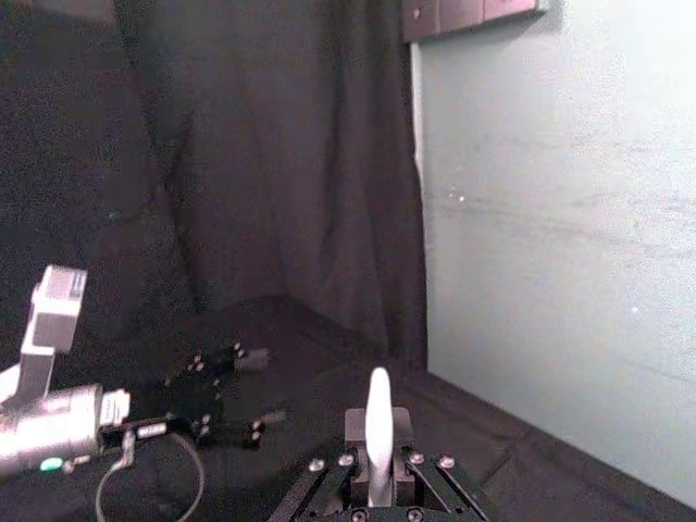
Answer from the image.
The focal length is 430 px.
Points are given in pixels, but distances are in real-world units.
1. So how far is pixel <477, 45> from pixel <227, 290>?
About 25.9 inches.
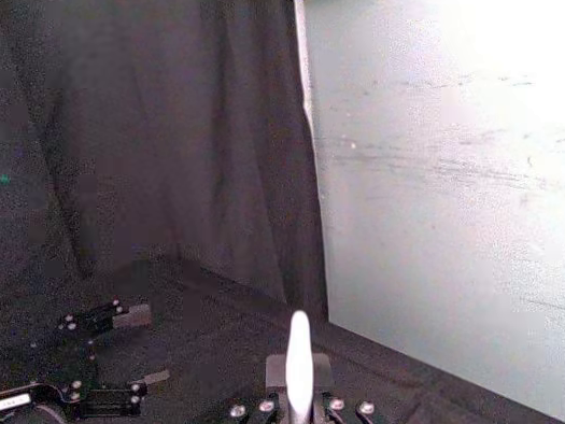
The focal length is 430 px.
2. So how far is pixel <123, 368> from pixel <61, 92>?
About 18.1 inches.
